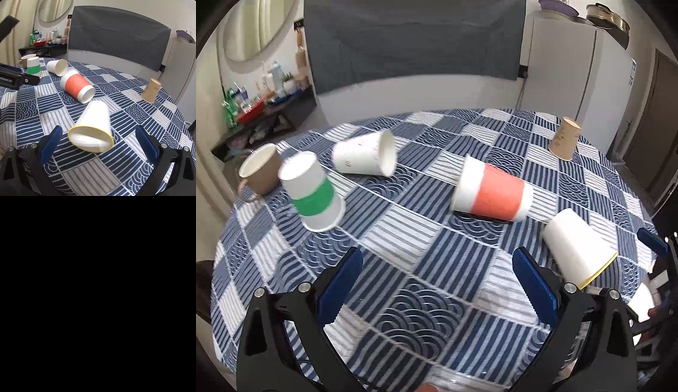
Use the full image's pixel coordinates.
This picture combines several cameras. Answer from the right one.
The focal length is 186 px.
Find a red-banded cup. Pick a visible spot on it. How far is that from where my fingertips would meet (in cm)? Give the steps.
Where the fingertips would meet: pixel (436, 245), depth ~ 13.1 cm
Red-banded cup: pixel (493, 190), depth ~ 19.9 cm
Forward = object depth - fingertip depth = 19.9 - 13.1 = 6.8 cm
Right of the fingertips ~ 6.3 cm
Down from the fingertips ~ -4.2 cm
Total distance = sqrt(forward**2 + right**2 + down**2) = sqrt(6.8**2 + 6.3**2 + (-4.2)**2) = 10.2 cm
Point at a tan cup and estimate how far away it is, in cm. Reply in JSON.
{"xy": [565, 139], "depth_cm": 32.2}
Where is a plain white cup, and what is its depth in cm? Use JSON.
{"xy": [365, 156], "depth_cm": 24.4}
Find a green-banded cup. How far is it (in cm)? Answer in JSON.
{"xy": [314, 193], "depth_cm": 18.3}
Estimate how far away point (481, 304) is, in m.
0.166
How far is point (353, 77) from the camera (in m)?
0.725
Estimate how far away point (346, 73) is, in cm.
70.0
